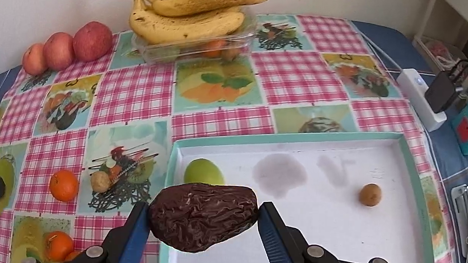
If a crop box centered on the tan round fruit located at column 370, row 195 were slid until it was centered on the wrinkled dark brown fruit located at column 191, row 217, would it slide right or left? Left.
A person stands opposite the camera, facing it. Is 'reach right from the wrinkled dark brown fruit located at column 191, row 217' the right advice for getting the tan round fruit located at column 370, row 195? No.
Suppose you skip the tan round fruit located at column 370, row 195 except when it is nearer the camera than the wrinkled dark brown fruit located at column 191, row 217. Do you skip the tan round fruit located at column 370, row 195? Yes.
